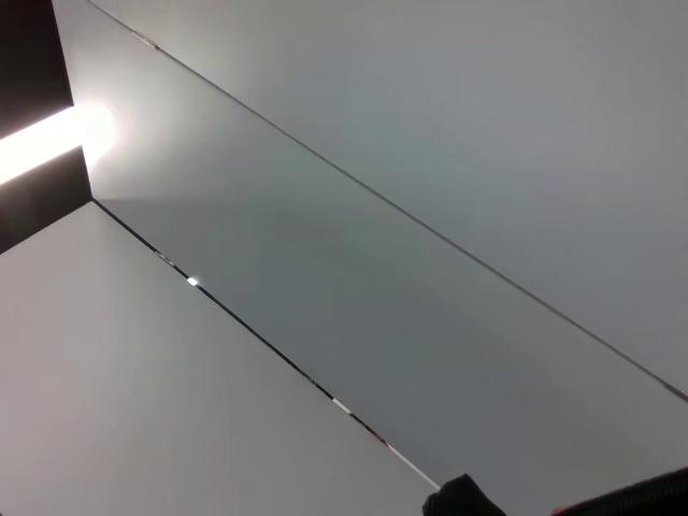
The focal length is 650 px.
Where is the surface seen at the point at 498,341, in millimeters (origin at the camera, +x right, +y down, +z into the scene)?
(149, 83, 663)

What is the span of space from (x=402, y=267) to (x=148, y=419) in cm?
45.1

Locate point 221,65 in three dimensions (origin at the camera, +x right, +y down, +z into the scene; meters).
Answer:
(-0.142, -0.214, 0.720)

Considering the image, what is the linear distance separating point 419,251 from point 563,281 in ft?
0.510

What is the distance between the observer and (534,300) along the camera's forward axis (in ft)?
1.968

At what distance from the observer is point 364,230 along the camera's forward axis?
71.1cm

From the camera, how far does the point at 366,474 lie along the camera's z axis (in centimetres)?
89.9

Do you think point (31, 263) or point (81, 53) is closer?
point (81, 53)

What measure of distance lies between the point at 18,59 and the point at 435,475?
191.2 cm

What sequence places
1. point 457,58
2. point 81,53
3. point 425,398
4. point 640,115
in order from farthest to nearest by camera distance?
point 81,53 → point 425,398 → point 457,58 → point 640,115

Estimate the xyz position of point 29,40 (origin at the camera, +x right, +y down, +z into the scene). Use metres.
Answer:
(-1.017, -0.694, 2.076)

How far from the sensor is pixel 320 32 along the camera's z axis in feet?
1.950

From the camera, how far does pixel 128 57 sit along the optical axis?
2.769 feet

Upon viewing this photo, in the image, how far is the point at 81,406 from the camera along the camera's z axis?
912mm

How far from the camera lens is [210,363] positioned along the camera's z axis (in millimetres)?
981

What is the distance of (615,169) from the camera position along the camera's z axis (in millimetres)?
475

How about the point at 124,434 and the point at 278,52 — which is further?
the point at 124,434

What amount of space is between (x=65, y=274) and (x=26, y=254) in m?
0.083

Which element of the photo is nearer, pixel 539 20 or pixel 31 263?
pixel 539 20

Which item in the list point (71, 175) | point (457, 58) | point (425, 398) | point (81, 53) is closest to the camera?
point (457, 58)

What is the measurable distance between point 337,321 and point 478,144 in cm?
37.5

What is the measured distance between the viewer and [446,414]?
2.609 ft

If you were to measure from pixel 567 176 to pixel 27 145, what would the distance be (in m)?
1.532
